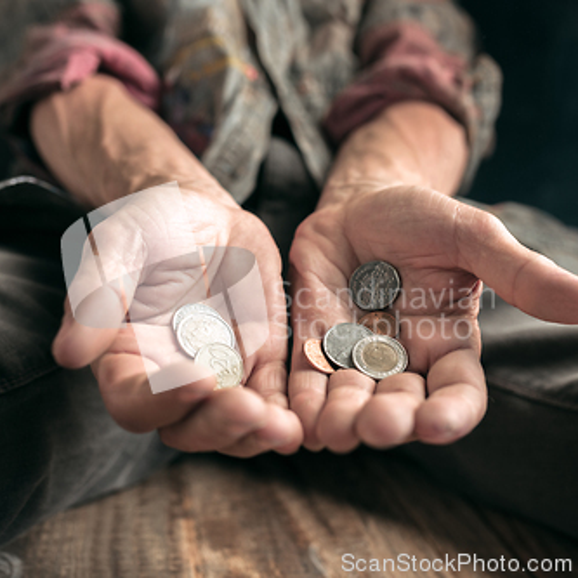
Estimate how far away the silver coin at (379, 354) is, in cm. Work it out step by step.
Edge pixels: (352, 357), (407, 357)
Real span ≈ 2.4 cm
Apparent span = 407 − 352 = 55 px
Focal length ≈ 1190 px
Depth = focal length × real span / apparent span = 1190 × 2.4 / 55 = 51.9 cm
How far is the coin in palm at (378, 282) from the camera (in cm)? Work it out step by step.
Edge pixels: (348, 285), (401, 285)
Real span ≈ 2.4 cm
Apparent span = 401 − 348 = 53 px
Depth = focal length × real span / apparent span = 1190 × 2.4 / 53 = 53.9 cm
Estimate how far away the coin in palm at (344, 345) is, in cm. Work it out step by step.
Edge pixels: (356, 323), (334, 365)
Real span ≈ 2.1 cm
Apparent span = √((356 − 334)² + (365 − 323)²) = 47 px
Depth = focal length × real span / apparent span = 1190 × 2.1 / 47 = 53.2 cm
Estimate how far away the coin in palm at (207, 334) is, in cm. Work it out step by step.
Edge pixels: (177, 341), (230, 326)
Real span ≈ 2.4 cm
Apparent span = √((230 − 177)² + (341 − 326)²) = 55 px
Depth = focal length × real span / apparent span = 1190 × 2.4 / 55 = 51.9 cm
